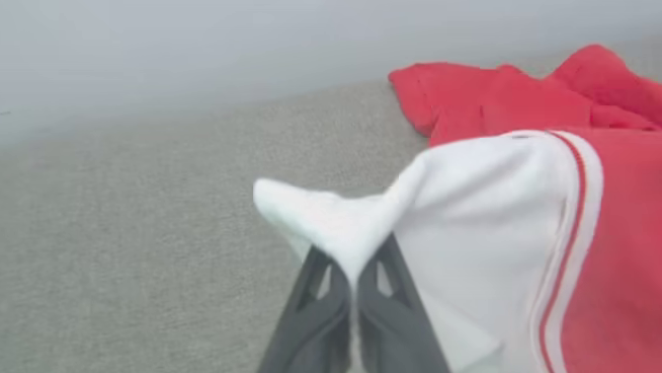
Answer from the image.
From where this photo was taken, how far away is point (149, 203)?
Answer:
Looks like 0.345 meters.
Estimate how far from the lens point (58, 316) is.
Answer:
0.291 meters or so.
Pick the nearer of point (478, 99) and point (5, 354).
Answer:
Should be point (5, 354).
